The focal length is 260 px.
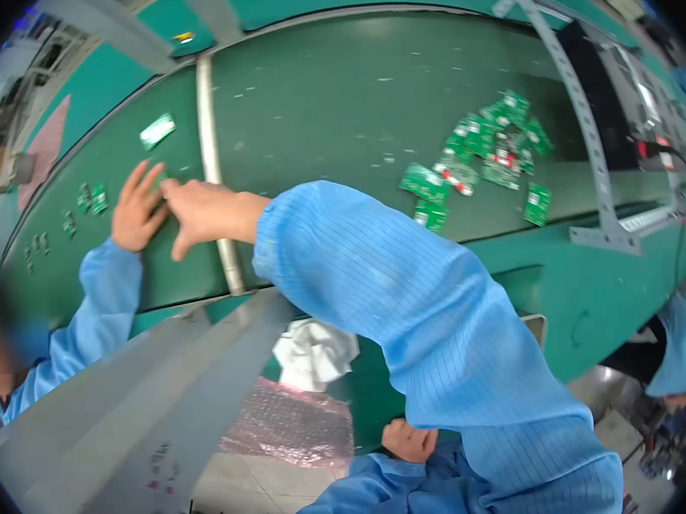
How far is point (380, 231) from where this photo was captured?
195 mm

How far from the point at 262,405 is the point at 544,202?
552 millimetres

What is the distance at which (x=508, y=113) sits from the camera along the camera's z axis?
0.294 m

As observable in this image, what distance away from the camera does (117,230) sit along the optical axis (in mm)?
291

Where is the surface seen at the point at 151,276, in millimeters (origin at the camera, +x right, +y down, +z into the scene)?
(-305, 28, 337)

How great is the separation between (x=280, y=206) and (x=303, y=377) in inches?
8.70

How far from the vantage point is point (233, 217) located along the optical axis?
22.1 cm

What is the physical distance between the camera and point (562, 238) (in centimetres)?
31.2

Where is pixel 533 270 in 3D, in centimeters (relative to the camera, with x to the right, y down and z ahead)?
(29.1, 1.8, 32.3)

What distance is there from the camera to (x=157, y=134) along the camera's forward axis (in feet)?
1.019

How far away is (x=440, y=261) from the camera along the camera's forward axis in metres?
0.183

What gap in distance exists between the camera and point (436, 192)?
0.315 metres

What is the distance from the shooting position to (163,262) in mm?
344

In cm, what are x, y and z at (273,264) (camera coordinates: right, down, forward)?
(-5.5, 0.6, 20.5)
